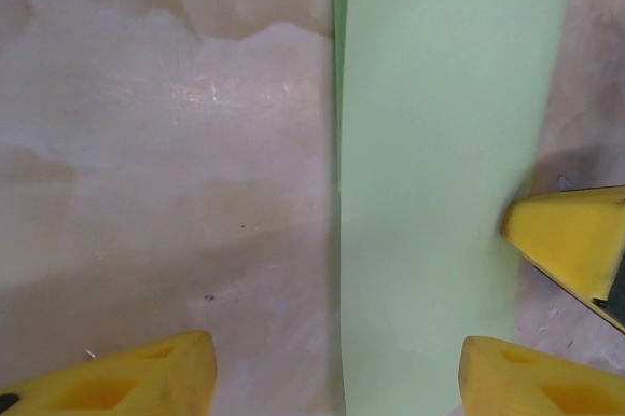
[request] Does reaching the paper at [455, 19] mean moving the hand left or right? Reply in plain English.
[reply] The paper at [455, 19] lies to the gripper's right.
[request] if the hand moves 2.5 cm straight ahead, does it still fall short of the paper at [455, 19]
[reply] yes
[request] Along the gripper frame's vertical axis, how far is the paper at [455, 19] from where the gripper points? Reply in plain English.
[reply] Looking through the wrist camera, the vertical separation between the gripper's forward line and the paper at [455, 19] is 6.5 cm up.
